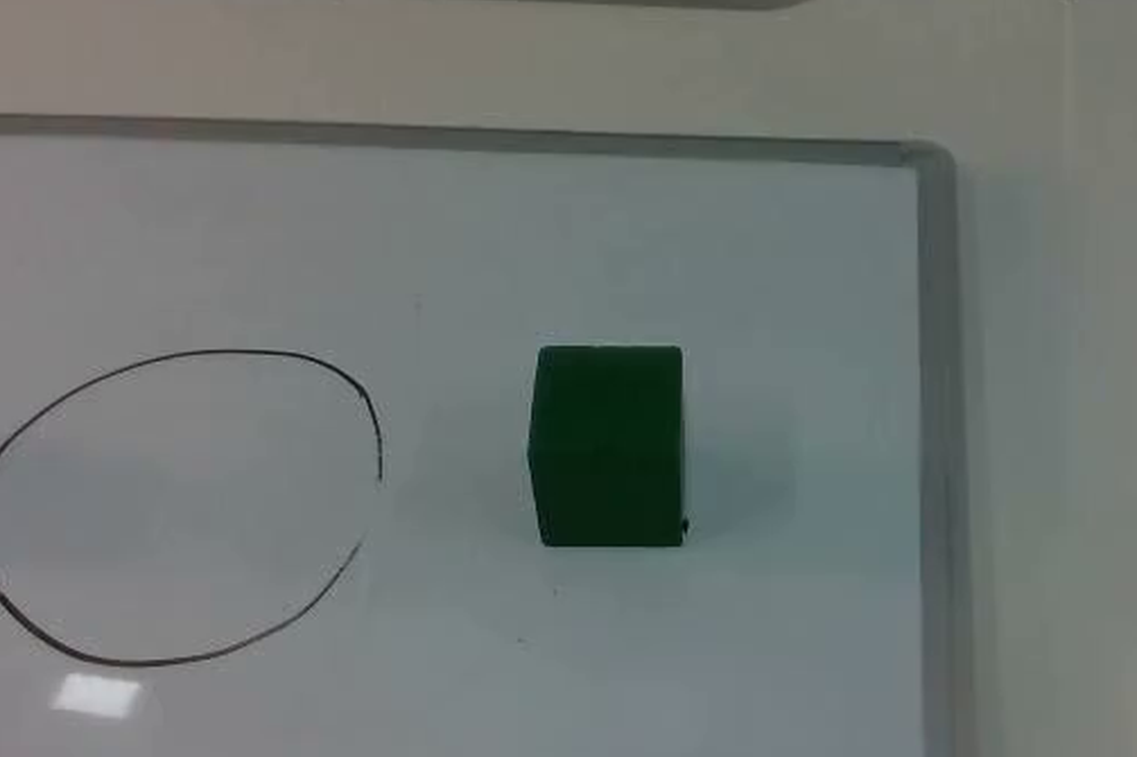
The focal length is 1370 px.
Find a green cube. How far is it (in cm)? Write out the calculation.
Pixel: (604, 450)
Opposite edges: (605, 346), (605, 545)
Span in pixels = 545 - 346 = 199 px
True span ≈ 6.7 cm
Distance from the camera = focal length · true span / span in pixels = 1370 · 6.7 / 199 = 46.1 cm
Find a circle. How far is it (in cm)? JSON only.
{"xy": [181, 502], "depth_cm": 48.9}
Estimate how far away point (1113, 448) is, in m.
0.50
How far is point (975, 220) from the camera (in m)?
0.58
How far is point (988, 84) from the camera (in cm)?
64.2
